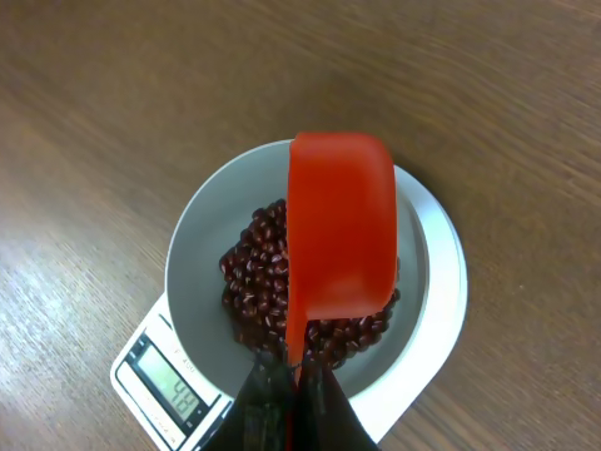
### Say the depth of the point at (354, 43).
Roughly 11.6 inches

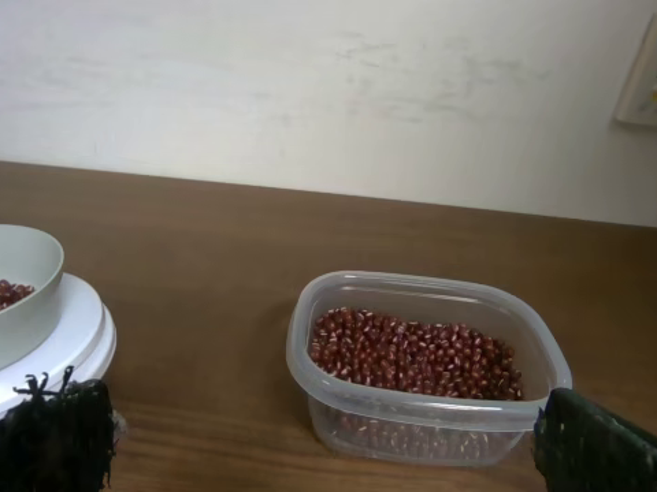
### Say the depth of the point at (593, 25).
Roughly 20.0 inches

